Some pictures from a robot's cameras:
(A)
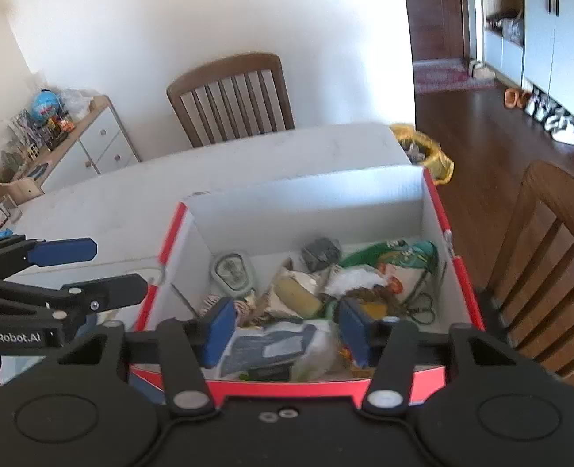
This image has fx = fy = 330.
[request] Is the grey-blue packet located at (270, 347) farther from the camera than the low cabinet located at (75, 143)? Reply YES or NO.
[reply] NO
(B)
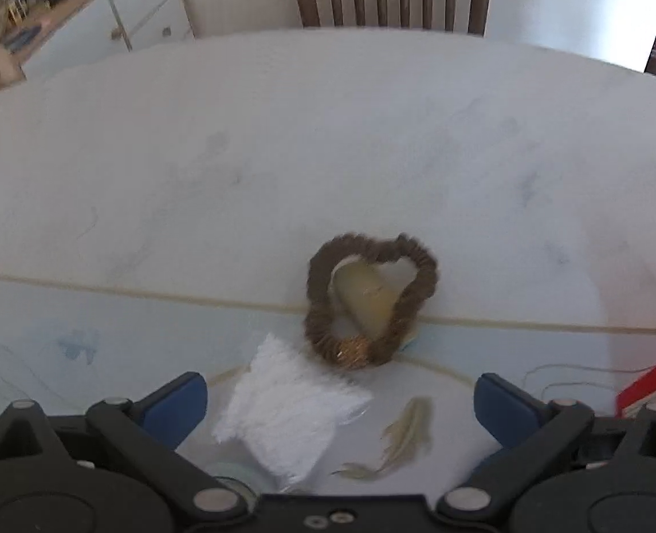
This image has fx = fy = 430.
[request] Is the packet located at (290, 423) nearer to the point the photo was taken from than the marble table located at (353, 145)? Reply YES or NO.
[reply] YES
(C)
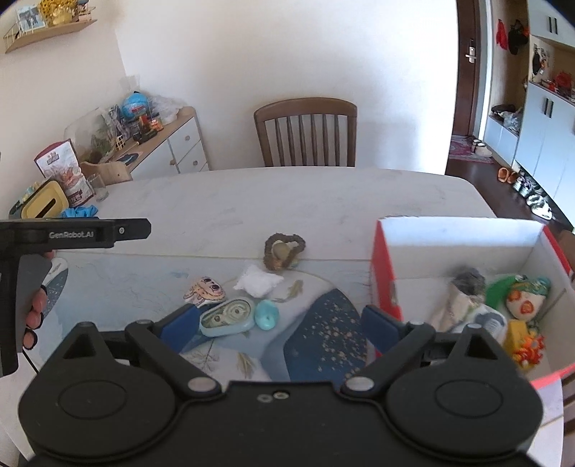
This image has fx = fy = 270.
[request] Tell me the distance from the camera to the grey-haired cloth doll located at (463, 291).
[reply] Roughly 1.0 ft from the viewpoint.
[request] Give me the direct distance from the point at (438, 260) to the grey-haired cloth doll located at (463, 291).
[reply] approx 0.2 ft
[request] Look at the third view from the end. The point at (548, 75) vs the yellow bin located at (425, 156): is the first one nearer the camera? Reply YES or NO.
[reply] NO
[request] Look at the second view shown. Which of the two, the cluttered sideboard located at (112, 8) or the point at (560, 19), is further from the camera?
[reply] The point at (560, 19) is farther.
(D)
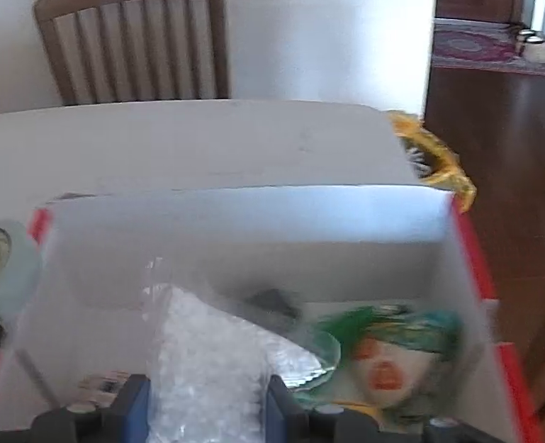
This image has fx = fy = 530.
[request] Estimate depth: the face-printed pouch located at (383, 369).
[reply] Estimated at 1.0 ft.
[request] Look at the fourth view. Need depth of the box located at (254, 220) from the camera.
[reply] 1.2 ft from the camera.
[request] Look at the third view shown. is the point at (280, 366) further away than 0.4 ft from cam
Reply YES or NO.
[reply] YES
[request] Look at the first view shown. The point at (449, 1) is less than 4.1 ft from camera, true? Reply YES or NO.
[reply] NO
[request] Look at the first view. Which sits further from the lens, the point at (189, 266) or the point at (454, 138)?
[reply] Looks like the point at (454, 138).
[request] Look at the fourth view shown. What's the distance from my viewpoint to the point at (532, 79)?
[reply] Looks like 7.9 ft.
